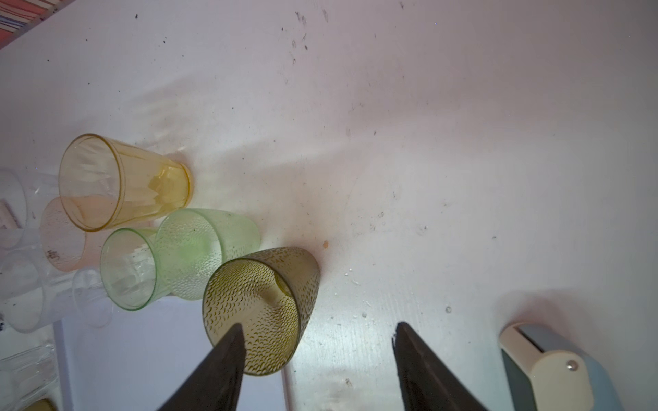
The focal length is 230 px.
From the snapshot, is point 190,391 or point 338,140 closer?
point 190,391

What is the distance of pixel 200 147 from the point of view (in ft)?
0.919

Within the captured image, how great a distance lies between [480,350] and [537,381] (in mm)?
45

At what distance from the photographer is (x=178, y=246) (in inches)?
8.73

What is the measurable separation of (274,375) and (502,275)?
24.8cm

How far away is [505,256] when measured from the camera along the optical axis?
197 mm

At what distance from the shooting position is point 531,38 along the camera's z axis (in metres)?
0.188

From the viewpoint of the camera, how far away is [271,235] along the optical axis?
25.7 centimetres

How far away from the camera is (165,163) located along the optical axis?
253 mm

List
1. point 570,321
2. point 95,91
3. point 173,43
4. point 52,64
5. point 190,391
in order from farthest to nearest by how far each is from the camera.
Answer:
point 52,64 > point 95,91 > point 173,43 > point 570,321 > point 190,391

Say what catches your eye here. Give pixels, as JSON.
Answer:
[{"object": "olive-brown glass", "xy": [257, 313]}]

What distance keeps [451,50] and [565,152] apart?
121 mm

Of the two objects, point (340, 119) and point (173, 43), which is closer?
point (340, 119)

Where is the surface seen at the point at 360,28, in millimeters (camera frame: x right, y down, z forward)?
(44, -163, 226)

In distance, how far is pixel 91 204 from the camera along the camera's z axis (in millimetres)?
231

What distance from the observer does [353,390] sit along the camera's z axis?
237 mm

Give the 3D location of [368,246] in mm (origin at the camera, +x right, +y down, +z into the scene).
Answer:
(52, 39, 229)

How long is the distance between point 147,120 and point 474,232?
1.299ft
